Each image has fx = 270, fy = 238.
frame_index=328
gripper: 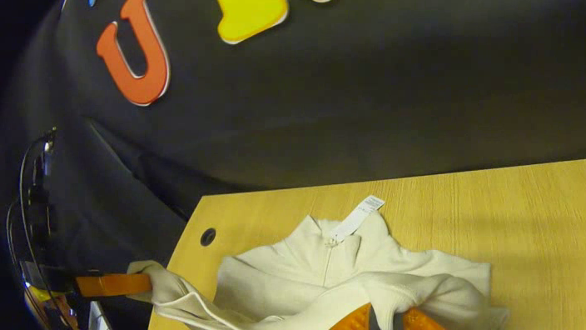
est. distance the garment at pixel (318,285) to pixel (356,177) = 0.24 m
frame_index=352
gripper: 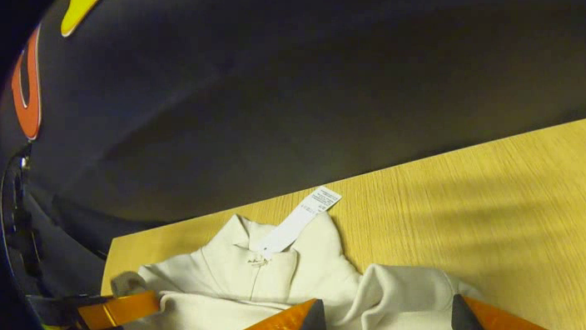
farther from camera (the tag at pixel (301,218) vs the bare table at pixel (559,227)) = the tag
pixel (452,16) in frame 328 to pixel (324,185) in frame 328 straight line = 0.44 m
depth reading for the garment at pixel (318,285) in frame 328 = 0.38 m
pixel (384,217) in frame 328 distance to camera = 0.42 m
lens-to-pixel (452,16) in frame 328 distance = 0.22 m
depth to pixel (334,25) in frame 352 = 0.20 m
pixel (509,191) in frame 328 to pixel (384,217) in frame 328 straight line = 0.22 m
